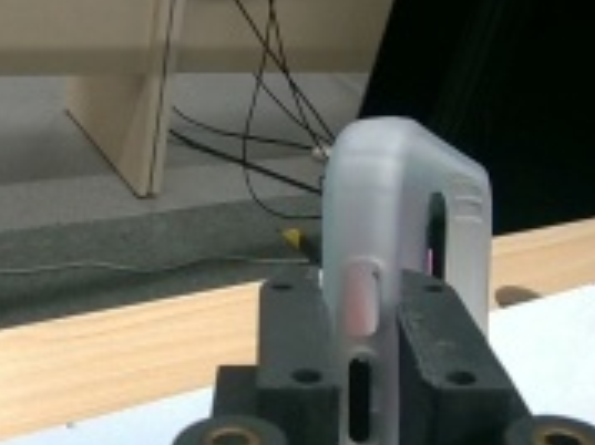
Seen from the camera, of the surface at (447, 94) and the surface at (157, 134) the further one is the surface at (157, 134).
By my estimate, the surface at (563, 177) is 1.4 meters from the camera.
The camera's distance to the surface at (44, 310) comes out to 1.4 meters.
